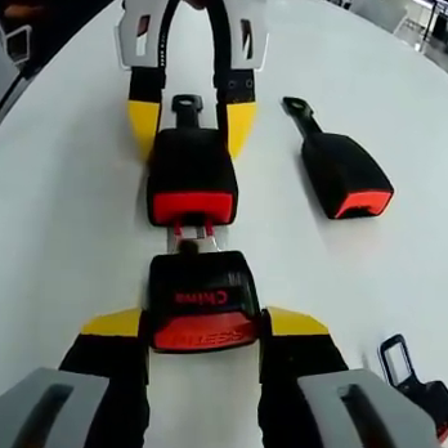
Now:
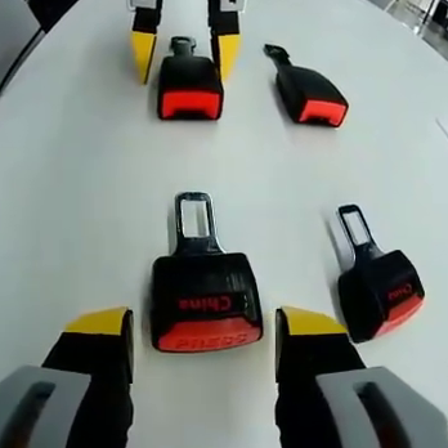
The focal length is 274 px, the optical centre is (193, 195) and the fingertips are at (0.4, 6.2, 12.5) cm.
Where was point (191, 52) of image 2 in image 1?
[196, 118]
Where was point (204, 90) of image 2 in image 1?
[213, 190]
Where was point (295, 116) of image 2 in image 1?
[329, 210]
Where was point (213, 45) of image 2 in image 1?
[219, 113]
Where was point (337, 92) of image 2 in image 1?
[379, 169]
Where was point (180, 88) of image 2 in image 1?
[183, 186]
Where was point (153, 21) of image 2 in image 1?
[157, 84]
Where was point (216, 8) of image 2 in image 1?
[226, 64]
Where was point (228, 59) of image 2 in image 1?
[239, 134]
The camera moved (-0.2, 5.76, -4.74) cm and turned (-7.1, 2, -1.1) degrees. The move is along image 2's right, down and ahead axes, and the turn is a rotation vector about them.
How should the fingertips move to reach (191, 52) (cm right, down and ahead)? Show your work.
Match in image 1: (196, 118)
Lens distortion: too large to triangulate
Depth by eye ≈ 26.9 cm
Right of the camera ≈ -0.2 cm
Down from the camera ≈ -15.7 cm
From the fingertips = (right, down, depth) - fingertips = (-0.2, -15.7, 26.9) - (0.4, 6.2, 12.5) = (-0.6, -21.9, 14.4) cm
Would the fingertips close on that exact spot? no
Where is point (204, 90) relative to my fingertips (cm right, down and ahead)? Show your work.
Match in image 1: (213, 190)
Lens distortion: too large to triangulate
Depth by eye ≈ 19.3 cm
Right of the camera ≈ 0.8 cm
Down from the camera ≈ -7.8 cm
From the fingertips = (right, down, depth) - fingertips = (0.8, -7.8, 19.3) - (0.4, 6.2, 12.5) = (0.4, -14.0, 6.8) cm
Would the fingertips close on that exact spot? no
